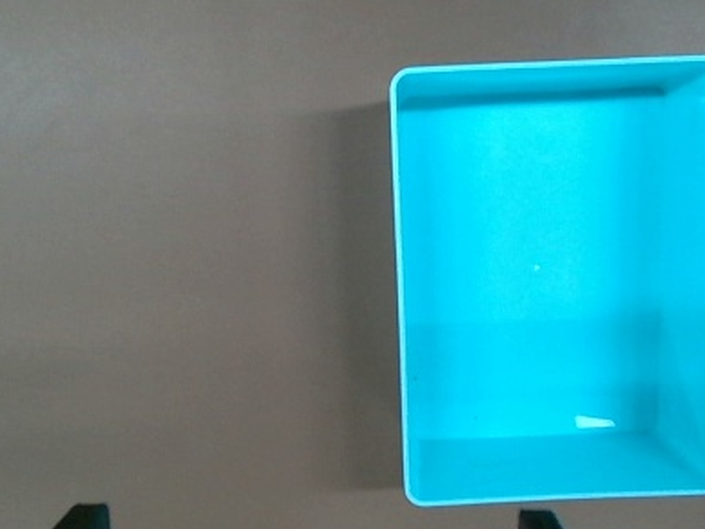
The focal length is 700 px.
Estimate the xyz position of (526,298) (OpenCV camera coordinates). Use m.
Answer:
(0.147, 0.029, 0.585)

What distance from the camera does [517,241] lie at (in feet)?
1.901

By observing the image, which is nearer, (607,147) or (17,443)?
(607,147)

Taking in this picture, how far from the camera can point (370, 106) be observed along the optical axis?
0.571 metres

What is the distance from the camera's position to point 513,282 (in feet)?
1.917

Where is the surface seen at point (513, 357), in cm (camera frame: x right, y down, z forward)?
(13.9, 8.0, 59.3)

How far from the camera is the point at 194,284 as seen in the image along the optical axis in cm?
59.3

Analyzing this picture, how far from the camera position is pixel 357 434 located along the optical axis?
60.5 centimetres

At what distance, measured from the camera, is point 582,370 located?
59.0cm

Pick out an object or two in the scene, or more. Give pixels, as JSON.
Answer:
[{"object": "bin", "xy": [408, 359]}]

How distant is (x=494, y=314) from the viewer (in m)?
0.589

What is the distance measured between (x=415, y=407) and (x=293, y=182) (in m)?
0.220

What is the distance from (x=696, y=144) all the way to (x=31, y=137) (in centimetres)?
53.1

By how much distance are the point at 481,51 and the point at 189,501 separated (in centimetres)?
46.2

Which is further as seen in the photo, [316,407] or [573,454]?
[316,407]

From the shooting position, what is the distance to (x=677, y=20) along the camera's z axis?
55.3cm

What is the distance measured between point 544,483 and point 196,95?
16.34 inches
